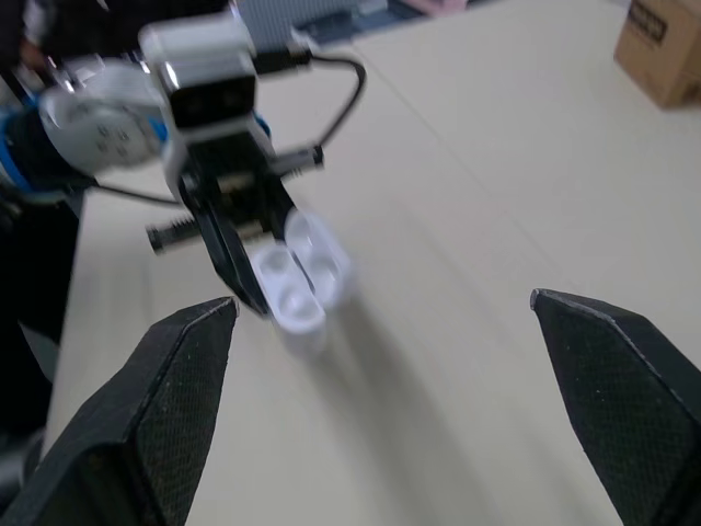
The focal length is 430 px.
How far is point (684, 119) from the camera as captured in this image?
0.434 m

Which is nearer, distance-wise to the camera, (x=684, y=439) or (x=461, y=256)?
(x=684, y=439)

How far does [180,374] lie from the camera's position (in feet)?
0.228

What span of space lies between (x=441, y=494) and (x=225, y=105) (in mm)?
234

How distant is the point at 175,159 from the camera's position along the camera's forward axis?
0.227 meters

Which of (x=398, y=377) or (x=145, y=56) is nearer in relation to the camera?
(x=145, y=56)

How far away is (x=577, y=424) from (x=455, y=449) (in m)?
0.185

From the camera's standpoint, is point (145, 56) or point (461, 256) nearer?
point (145, 56)

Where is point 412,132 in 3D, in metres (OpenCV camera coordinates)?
(0.068, -0.148, 0.474)

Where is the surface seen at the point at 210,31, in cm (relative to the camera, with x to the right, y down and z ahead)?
(-5.9, -9.9, 17.9)

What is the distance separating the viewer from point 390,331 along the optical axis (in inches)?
12.27

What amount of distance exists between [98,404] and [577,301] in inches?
3.44

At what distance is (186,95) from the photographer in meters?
0.184

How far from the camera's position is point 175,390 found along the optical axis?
68mm

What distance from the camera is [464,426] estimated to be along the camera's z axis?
0.852 ft

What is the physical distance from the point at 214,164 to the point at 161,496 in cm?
18.0

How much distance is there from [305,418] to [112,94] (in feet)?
0.769

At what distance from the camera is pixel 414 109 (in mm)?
502

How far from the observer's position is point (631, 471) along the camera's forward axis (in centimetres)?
6.8

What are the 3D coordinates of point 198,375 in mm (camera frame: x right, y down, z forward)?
(-27, 20, 77)

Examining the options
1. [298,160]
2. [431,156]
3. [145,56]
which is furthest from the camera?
[431,156]

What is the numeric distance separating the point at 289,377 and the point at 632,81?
506 millimetres

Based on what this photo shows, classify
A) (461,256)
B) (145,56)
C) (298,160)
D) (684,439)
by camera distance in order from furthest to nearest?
(461,256), (298,160), (145,56), (684,439)
